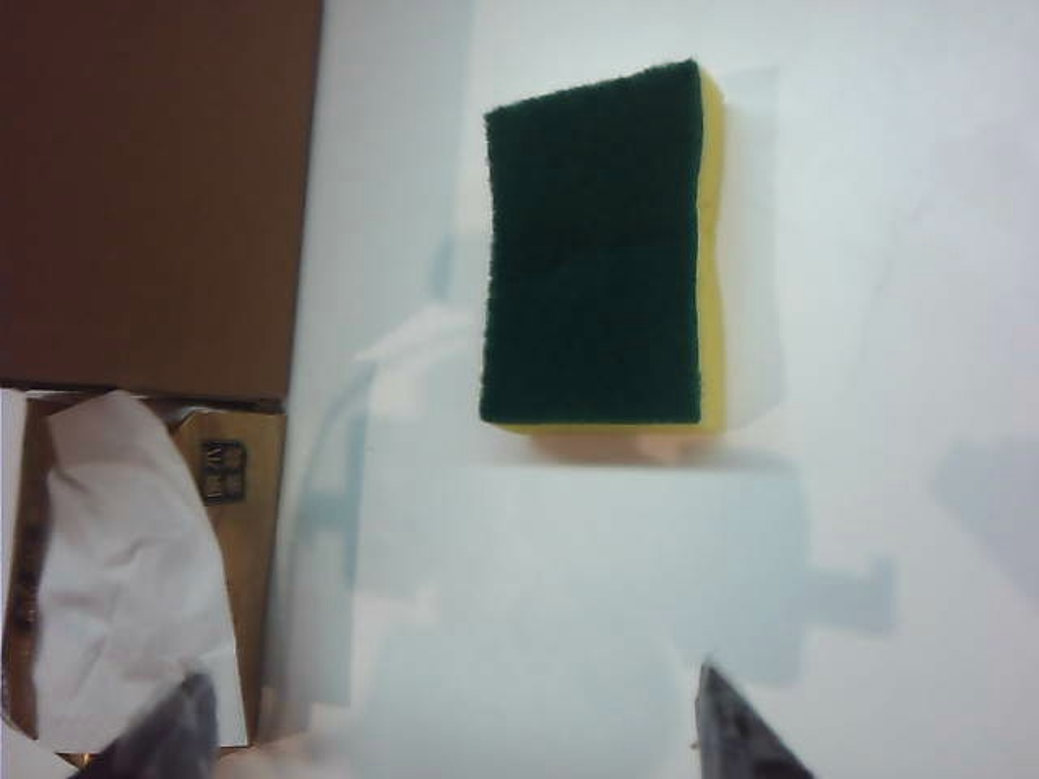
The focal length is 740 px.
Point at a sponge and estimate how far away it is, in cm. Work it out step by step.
Location: (603, 242)
Edge pixels: (602, 81), (602, 430)
Apparent span = 430 - 81 = 349 px
True span ≈ 10.4 cm
Distance from the camera = focal length × true span / apparent span = 740 × 10.4 / 349 = 22.1 cm
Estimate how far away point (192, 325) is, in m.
0.268
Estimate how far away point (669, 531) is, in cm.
22.7
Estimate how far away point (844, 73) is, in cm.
21.5
